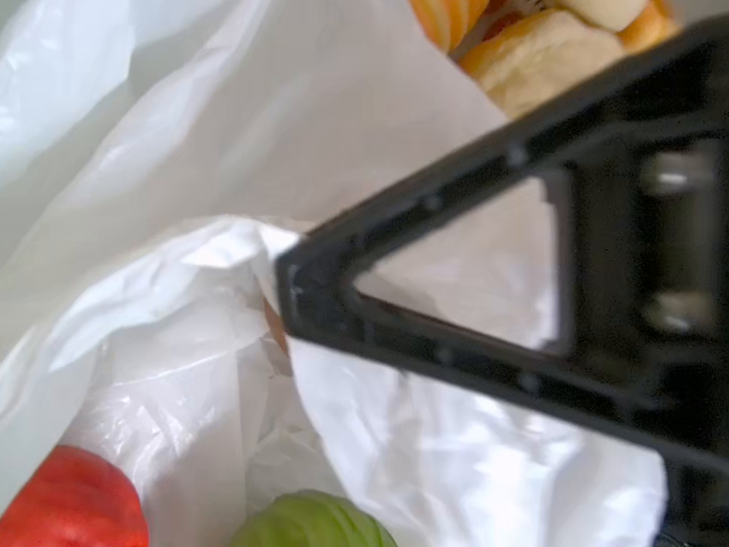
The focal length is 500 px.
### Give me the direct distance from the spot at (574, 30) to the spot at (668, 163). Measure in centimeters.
23 cm

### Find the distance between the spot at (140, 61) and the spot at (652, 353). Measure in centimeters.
14 cm

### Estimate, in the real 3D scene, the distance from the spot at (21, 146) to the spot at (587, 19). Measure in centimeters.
28 cm

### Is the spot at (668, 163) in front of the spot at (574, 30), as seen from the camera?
Yes

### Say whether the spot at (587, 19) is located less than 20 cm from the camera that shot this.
No

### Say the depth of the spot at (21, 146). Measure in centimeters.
13 cm

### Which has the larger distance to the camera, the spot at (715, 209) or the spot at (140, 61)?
The spot at (140, 61)

